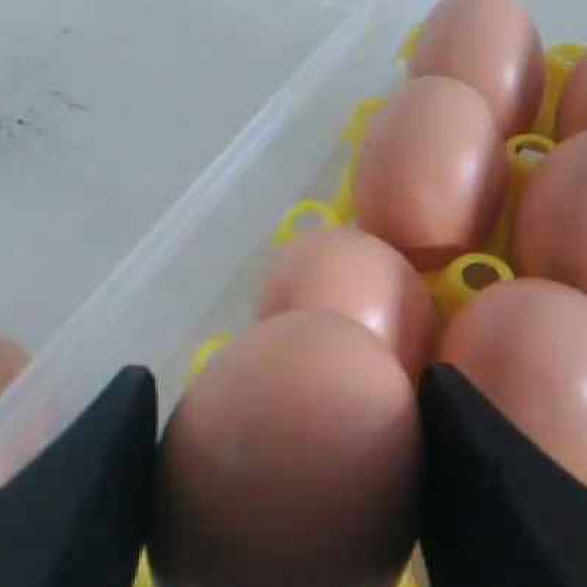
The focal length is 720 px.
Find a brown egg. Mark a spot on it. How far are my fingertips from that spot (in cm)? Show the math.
Where the fingertips would meet: pixel (288, 416), depth ≈ 12.0 cm
Brown egg: pixel (289, 467), depth ≈ 9.3 cm
Forward = object depth - fingertip depth = 9.3 - 12.0 = -2.7 cm
Right of the fingertips ≈ 0.0 cm
Down from the fingertips ≈ -0.1 cm
Distance = sqrt(forward^2 + right^2 + down^2) = sqrt((-2.7)^2 + 0.0^2 + (-0.1)^2) = 2.7 cm
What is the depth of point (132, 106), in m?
0.293
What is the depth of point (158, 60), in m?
0.311
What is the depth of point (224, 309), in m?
0.234
